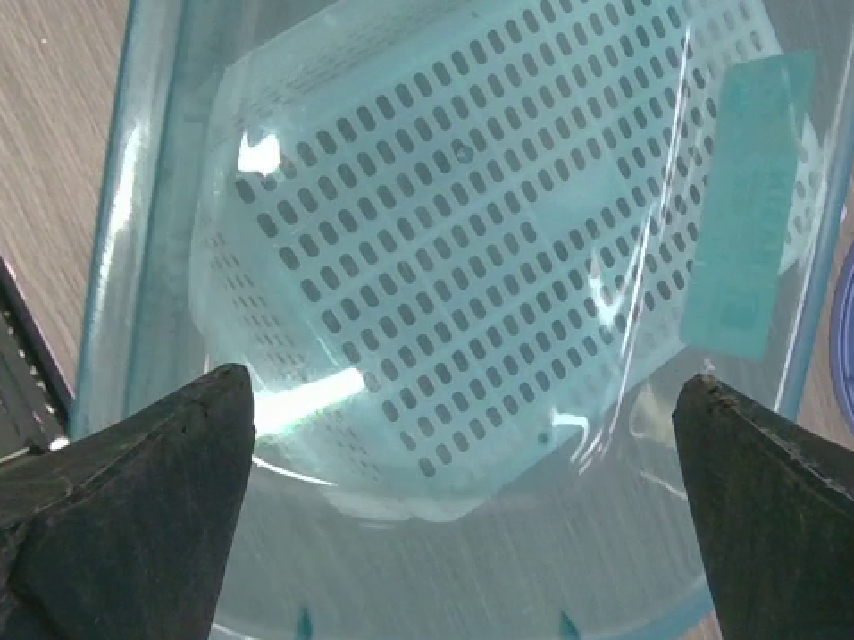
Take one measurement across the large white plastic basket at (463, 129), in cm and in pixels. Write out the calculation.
Actual span ≈ 30.1 cm
Edges: (220, 360), (777, 45)
Apparent span = √((777 − 220)² + (360 − 45)²) = 640 px
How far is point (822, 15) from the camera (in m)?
0.51
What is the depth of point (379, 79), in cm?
31.5
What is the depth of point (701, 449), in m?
0.13
